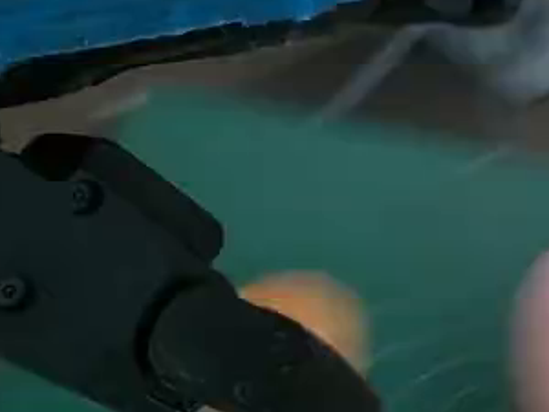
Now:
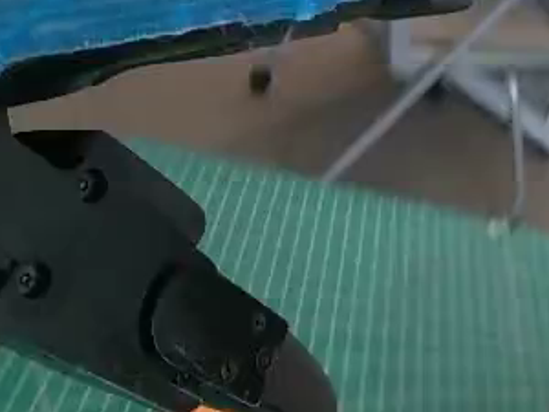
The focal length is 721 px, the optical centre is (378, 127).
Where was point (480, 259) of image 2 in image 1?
[483, 181]
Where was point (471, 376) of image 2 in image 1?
[478, 279]
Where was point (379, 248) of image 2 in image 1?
[393, 171]
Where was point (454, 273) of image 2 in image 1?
[461, 193]
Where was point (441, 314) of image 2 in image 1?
[451, 228]
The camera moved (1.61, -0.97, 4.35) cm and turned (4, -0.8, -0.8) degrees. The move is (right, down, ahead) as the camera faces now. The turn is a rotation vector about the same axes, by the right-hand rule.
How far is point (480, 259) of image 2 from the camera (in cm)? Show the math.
Same point in image 1: (483, 181)
Lens distortion: small
Corrected for the turn = (483, 181) rotated by (-4, 0.8, 0.8) degrees = (493, 234)
Shift in y = 234 - 259 = -25 px
Pixels from centre = 234 - 127 = 107 px
Depth = (focal length * move down - pixels from centre * move ahead) / shift = (721 * (-0.97) - 107 * 4.35) / (-25) = (-699.37 - 465.45) / (-25) = -1164.82 / (-25) = 46.6 cm
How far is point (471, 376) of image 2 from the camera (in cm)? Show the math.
Same point in image 1: (478, 279)
Lens distortion: small
Corrected for the turn = (478, 279) rotated by (-4, 0.8, 0.8) degrees = (488, 334)
Shift in y = 334 - 376 = -42 px
Pixels from centre = 334 - 127 = 207 px
Depth = (focal length * move down - pixels from centre * move ahead) / shift = (721 * (-0.97) - 207 * 4.35) / (-42) = (-699.37 - 900.45) / (-42) = -1599.82 / (-42) = 38.1 cm
